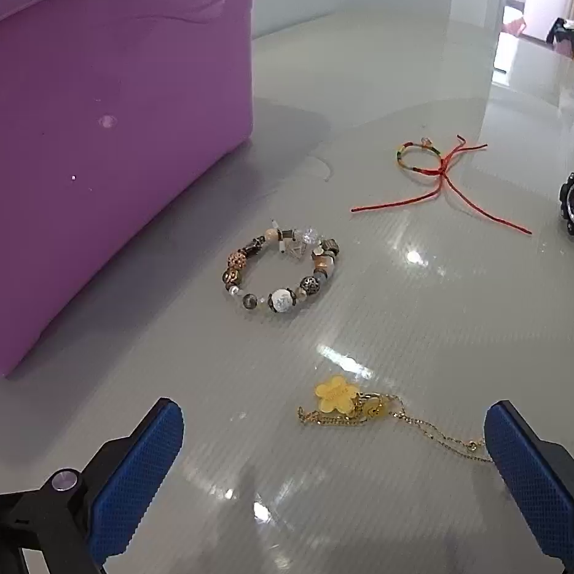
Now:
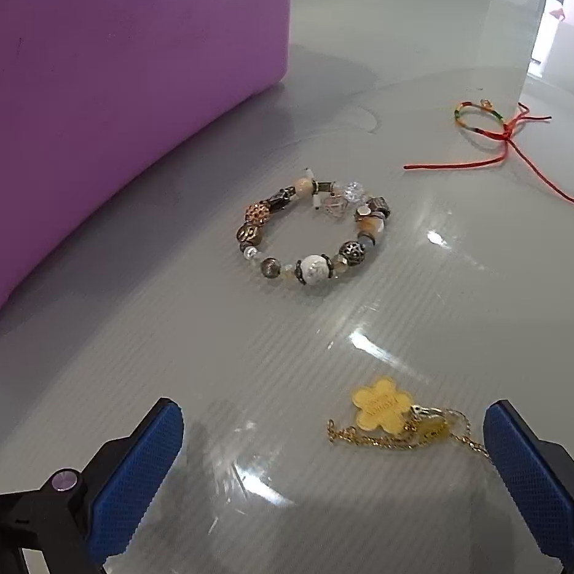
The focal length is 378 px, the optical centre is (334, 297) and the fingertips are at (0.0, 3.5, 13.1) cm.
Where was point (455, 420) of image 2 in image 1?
[390, 401]
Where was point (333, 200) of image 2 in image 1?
[294, 244]
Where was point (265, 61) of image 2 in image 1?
[232, 124]
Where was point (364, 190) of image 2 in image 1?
[318, 234]
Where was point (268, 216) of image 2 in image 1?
[245, 261]
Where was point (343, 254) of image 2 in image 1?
[302, 286]
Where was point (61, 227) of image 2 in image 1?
[83, 276]
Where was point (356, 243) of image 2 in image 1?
[312, 278]
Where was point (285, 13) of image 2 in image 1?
[247, 79]
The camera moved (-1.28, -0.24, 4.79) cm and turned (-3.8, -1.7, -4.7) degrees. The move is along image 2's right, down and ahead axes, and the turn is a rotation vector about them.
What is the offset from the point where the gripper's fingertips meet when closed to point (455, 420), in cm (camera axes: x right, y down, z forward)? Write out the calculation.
In image 1: (390, 401)
Lens distortion: too large to triangulate
Depth by eye ≈ 11.9 cm
Right of the camera ≈ 4.1 cm
Down from the camera ≈ 4.2 cm
From the fingertips = (right, down, depth) - fingertips = (4.1, 4.2, 11.9) - (0.0, 3.5, 13.1) = (4.1, 0.7, -1.2) cm
Between the fingers? maybe
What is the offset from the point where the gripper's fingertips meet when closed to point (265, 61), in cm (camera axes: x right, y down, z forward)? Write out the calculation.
In image 1: (232, 124)
Lens distortion: too large to triangulate
Depth by eye ≈ 21.7 cm
Right of the camera ≈ -4.6 cm
Down from the camera ≈ -15.9 cm
From the fingertips = (right, down, depth) - fingertips = (-4.6, -15.9, 21.7) - (0.0, 3.5, 13.1) = (-4.6, -19.4, 8.6) cm
Between the fingers? no
